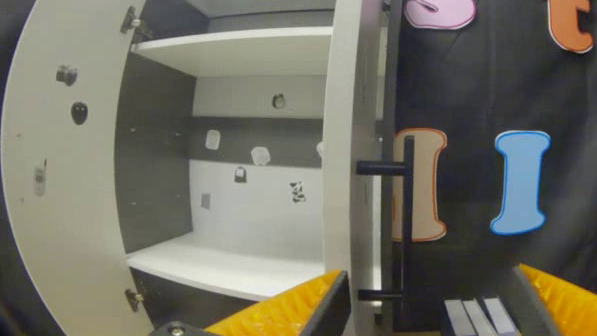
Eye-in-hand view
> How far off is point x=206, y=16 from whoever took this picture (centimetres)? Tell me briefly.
Relative to the camera, point x=206, y=16 sits at a depth of 75.2 cm.
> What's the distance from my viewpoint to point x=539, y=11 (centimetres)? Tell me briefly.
Looking through the camera, point x=539, y=11 is about 56.8 cm away.
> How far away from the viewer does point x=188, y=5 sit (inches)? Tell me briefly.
Relative to the camera, point x=188, y=5 sits at a depth of 26.2 in.
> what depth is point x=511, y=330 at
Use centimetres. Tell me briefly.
Point x=511, y=330 sits 37.5 cm from the camera.
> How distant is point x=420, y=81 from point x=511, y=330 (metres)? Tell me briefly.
Measured point to point, point x=511, y=330 and point x=420, y=81 are 0.643 m apart.
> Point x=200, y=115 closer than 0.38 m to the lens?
no
